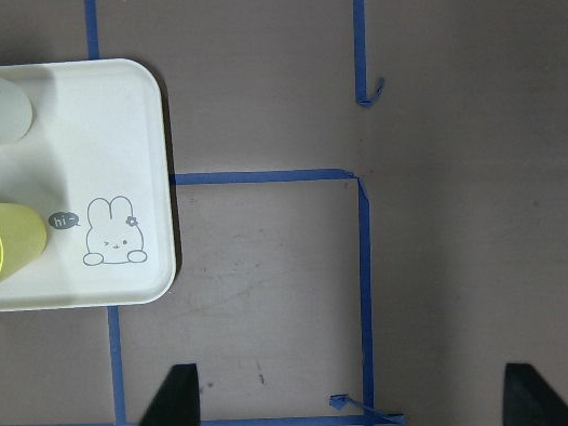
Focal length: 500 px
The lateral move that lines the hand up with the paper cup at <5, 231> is 26.3 centimeters to the left.
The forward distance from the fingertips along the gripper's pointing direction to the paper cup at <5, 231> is 23.9 centimeters.
